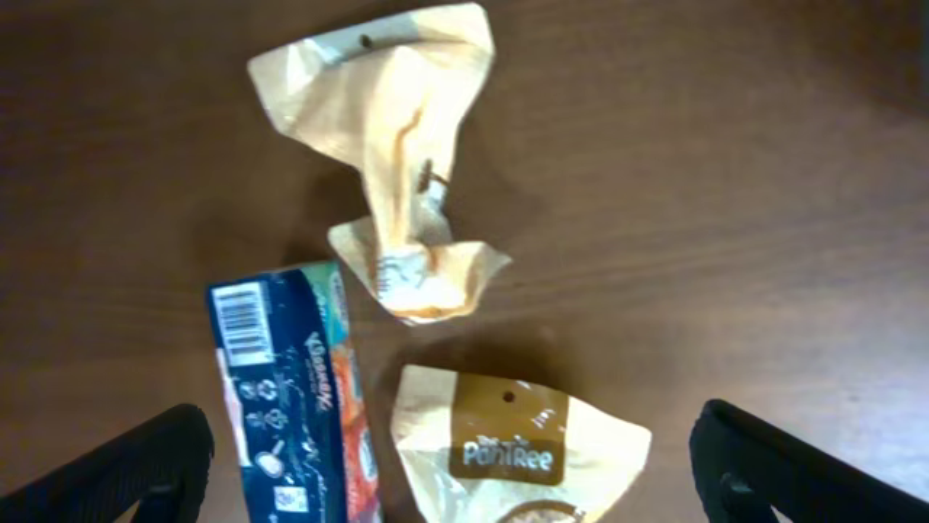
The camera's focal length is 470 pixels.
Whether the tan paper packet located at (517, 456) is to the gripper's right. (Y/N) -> Y
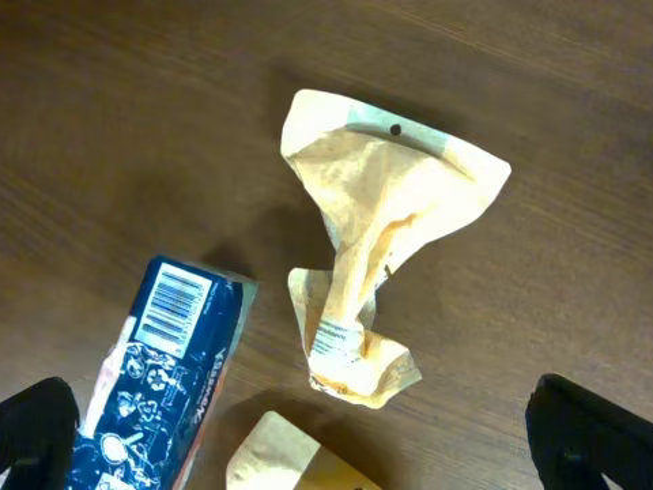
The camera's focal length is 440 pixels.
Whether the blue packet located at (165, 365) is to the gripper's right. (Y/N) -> N
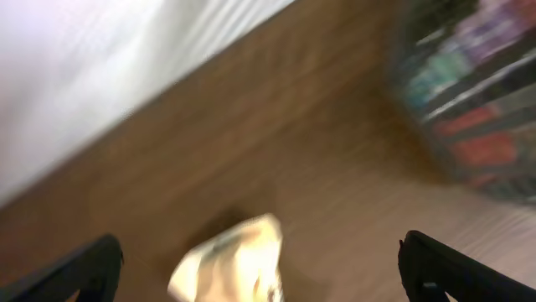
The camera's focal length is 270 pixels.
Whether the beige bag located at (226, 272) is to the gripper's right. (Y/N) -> N
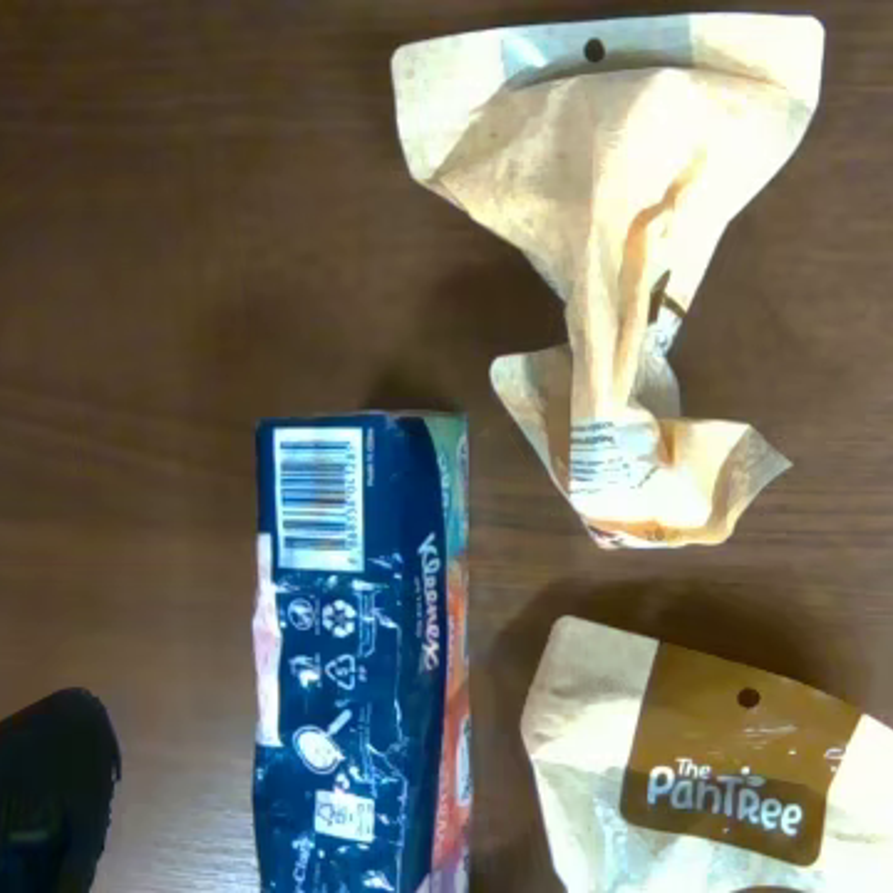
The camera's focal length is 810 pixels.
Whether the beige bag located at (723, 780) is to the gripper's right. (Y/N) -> Y
